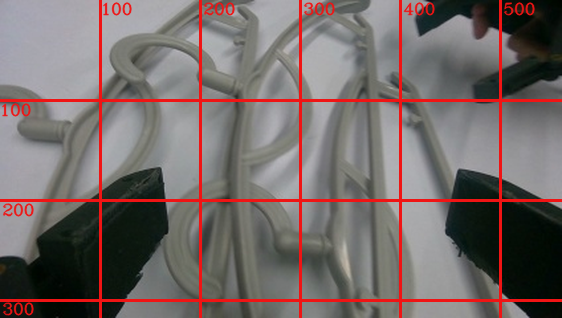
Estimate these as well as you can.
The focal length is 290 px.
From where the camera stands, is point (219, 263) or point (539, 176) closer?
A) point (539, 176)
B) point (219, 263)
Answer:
B)
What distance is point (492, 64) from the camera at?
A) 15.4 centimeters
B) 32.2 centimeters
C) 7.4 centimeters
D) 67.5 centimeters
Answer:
B)
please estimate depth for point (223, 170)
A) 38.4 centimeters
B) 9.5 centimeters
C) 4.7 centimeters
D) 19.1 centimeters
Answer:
D)
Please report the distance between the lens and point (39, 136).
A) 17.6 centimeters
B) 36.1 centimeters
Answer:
A)
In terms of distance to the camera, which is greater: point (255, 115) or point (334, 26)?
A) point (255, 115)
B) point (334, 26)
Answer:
B)
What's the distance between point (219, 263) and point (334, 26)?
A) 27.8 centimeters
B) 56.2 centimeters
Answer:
A)
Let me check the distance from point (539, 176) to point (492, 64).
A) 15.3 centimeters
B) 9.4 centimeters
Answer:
A)
